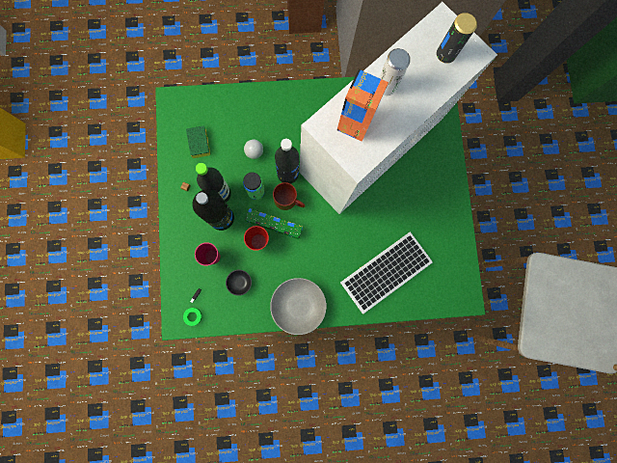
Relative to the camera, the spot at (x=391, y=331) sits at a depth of 2.14m.
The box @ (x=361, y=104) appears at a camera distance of 0.87m.
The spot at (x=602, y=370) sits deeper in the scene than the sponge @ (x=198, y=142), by 0.25m.
